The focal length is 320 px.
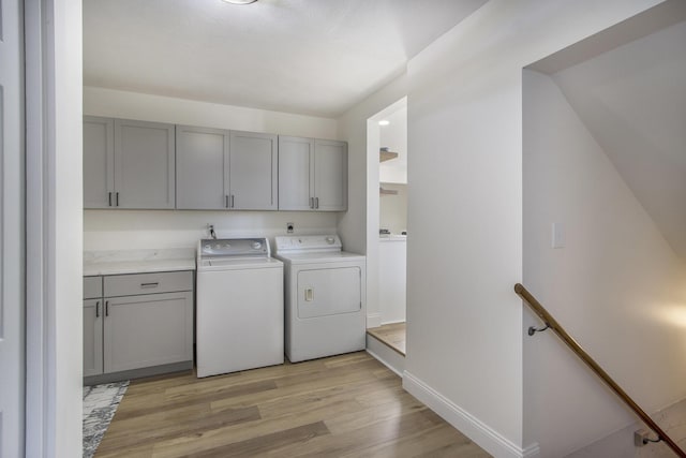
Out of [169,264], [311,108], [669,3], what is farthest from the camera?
[311,108]

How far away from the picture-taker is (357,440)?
1.87 metres

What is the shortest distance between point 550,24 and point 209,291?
2.71 meters

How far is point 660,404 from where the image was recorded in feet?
7.50

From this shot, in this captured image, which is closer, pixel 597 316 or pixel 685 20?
pixel 685 20

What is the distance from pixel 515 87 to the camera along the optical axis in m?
1.61

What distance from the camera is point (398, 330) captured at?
318 cm

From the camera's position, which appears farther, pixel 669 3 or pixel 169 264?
pixel 169 264

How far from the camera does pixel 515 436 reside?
1.62 meters

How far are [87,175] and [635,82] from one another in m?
3.61

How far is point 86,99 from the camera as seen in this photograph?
9.45 ft

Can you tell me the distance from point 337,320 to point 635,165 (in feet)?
7.93

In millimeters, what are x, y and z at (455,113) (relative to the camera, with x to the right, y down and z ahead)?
(679, -702, 1971)

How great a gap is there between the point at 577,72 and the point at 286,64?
187cm

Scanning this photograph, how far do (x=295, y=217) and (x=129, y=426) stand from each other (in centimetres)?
226

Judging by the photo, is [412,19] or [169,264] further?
[169,264]

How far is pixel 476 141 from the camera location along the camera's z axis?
1.82 meters

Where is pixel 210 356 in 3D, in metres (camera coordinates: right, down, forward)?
(-1.07, 1.03, 2.63)

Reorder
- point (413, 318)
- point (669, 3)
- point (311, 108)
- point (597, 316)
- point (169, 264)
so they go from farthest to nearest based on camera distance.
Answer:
point (311, 108) > point (169, 264) > point (413, 318) > point (597, 316) > point (669, 3)

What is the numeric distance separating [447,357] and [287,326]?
1.49 metres

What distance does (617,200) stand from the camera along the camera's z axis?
197cm

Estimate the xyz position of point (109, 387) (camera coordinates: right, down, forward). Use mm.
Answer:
(-1746, 1188, 2434)

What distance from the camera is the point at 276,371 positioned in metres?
2.74
